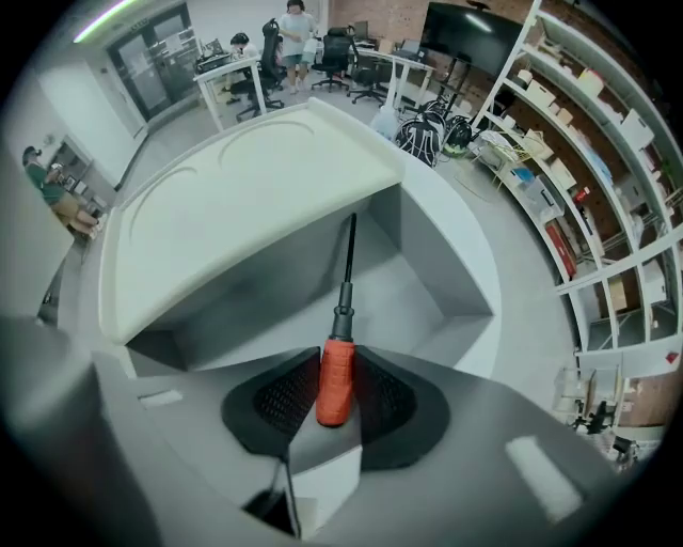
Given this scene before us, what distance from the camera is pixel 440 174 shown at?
1206mm

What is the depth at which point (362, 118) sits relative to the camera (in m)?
1.487

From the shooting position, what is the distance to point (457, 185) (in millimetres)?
1182

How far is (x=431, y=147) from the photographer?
92.3 cm

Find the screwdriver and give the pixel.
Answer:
[336,379]

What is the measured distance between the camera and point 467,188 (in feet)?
3.876

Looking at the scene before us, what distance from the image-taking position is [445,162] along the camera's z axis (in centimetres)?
127.5

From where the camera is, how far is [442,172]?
1222mm
